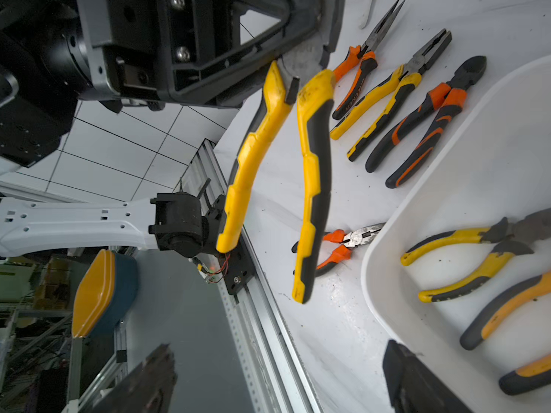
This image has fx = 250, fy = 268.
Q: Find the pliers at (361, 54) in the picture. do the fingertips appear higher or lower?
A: Lower
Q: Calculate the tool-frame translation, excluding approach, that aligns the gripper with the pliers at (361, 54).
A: 123 mm to the right; 123 mm up
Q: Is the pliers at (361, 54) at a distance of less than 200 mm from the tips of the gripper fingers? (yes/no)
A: No
